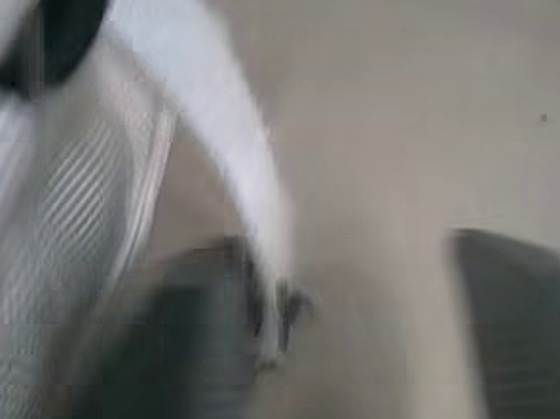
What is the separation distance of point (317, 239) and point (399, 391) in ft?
0.087

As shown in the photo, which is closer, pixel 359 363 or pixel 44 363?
pixel 44 363

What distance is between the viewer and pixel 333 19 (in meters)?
0.155

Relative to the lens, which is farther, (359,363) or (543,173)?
(543,173)

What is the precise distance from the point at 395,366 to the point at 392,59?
7.0 cm

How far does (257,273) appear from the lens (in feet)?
0.323

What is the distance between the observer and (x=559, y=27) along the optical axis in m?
0.170

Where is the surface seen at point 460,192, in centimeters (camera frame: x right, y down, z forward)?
(3.1, -0.3, 12.9)

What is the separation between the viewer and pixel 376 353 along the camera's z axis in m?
0.105

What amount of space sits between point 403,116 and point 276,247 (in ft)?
0.151

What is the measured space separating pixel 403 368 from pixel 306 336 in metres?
0.014

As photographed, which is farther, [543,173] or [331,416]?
[543,173]

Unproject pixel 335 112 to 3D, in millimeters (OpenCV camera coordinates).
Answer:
(10, -18, 137)

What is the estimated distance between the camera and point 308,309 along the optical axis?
0.107 m

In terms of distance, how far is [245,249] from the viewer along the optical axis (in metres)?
0.105

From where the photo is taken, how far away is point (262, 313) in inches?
3.79

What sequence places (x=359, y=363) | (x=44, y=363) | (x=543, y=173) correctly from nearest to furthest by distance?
(x=44, y=363) < (x=359, y=363) < (x=543, y=173)

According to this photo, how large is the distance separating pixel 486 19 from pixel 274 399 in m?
0.107

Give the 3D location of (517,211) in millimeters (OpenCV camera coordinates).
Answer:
(41, 0, 129)

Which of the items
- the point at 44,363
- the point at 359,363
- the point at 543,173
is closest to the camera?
the point at 44,363

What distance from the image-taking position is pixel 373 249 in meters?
0.117

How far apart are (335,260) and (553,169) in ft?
0.166

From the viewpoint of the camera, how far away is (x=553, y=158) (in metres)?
0.140
